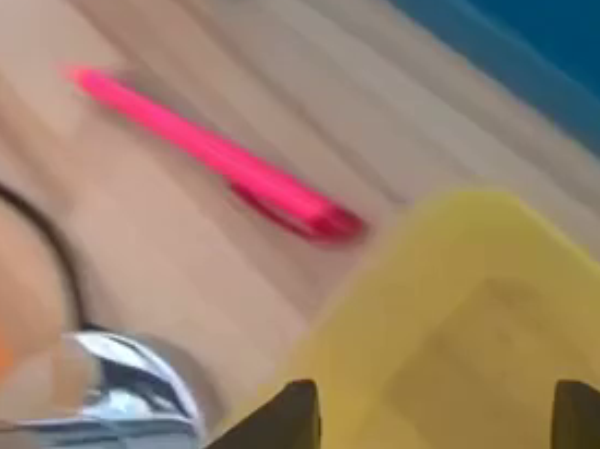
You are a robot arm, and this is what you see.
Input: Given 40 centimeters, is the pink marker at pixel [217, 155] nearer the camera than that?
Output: yes
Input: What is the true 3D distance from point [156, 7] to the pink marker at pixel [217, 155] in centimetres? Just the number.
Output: 7.7
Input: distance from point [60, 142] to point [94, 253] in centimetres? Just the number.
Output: 5.2
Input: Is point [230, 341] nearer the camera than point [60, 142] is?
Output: yes
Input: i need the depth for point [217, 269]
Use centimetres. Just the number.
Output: 25.8
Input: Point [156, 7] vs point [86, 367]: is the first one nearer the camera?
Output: no
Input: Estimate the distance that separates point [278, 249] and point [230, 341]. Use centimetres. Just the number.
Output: 3.6
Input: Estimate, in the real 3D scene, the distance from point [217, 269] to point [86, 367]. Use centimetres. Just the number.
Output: 5.7
